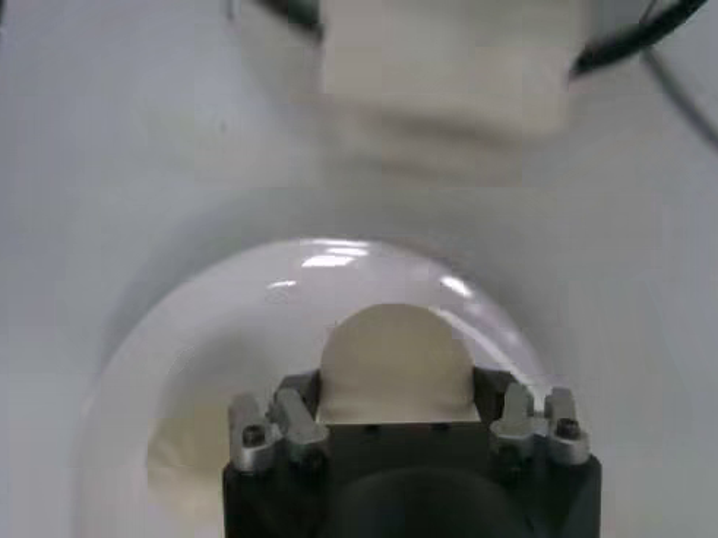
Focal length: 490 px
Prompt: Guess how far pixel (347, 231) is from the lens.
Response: Roughly 367 millimetres

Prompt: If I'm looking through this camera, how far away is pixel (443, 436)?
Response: Roughly 151 millimetres

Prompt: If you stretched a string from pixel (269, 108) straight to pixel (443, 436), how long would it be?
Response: Roughly 297 millimetres

